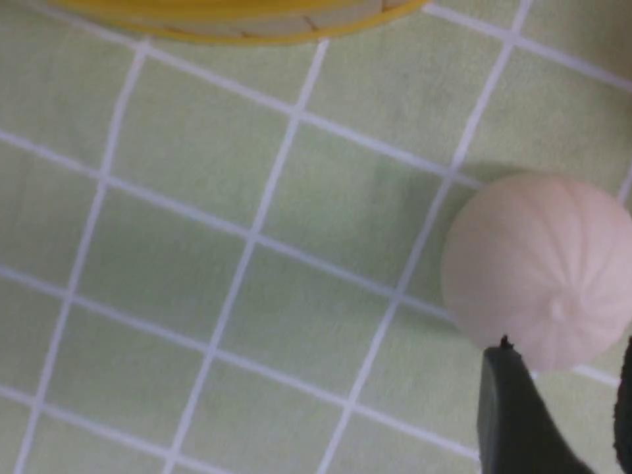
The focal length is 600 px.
Is the distance from the camera to the point at (276, 163) greater than the distance to the point at (64, 444)? (Y/N)
N

Can you tell how far the point at (162, 270) is from the camera? Give it in centimetres.
roughly 20.3 centimetres

What's the distance to the point at (480, 66) from the camera position? Give it in centimetres.
roughly 17.5 centimetres

Distance between the point at (64, 444) and the point at (162, 270) please
Give it in centimetres.
roughly 7.8 centimetres

